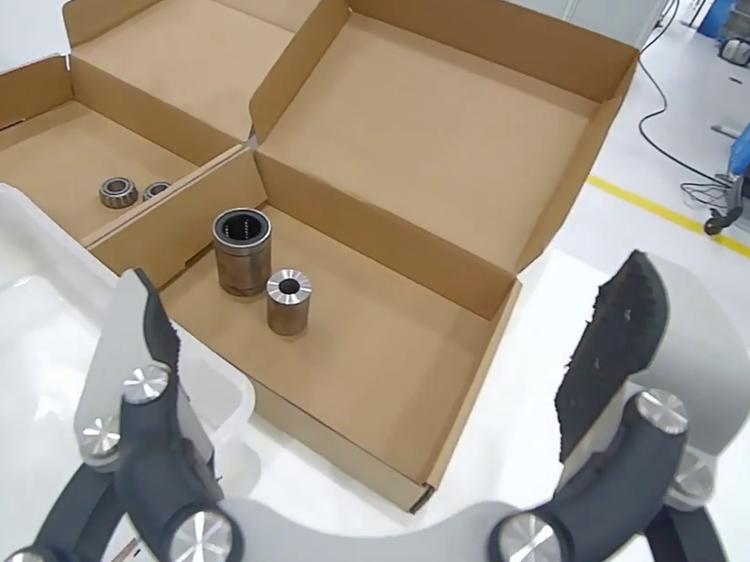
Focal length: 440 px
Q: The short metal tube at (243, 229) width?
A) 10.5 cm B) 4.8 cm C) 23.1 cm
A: B
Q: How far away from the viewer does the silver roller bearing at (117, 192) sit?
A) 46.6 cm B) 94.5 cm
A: A
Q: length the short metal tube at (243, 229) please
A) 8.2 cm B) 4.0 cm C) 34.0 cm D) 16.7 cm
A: A
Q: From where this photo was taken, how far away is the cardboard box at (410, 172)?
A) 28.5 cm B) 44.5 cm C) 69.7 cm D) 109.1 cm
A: B
